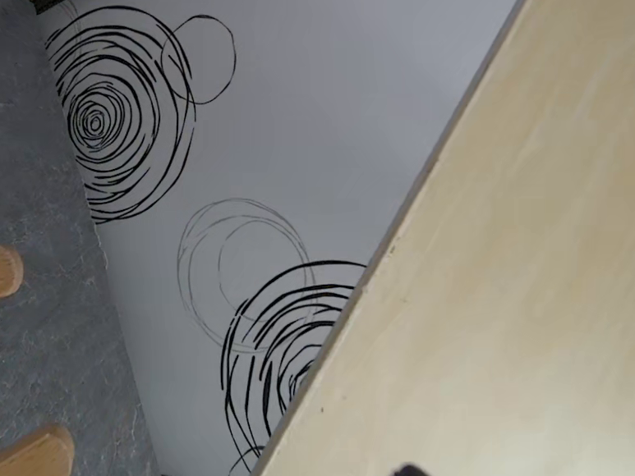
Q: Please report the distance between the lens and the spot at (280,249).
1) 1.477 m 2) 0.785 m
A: 2
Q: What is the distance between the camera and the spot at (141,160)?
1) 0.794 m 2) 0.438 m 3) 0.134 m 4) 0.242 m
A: 1
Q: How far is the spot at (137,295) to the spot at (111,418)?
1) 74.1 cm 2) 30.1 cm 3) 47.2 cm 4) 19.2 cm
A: 4
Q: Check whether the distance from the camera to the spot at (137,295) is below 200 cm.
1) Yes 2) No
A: 1
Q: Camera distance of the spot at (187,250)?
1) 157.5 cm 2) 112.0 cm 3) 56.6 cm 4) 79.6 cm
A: 4
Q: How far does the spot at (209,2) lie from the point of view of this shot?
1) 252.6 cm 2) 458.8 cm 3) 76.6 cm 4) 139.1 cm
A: 3
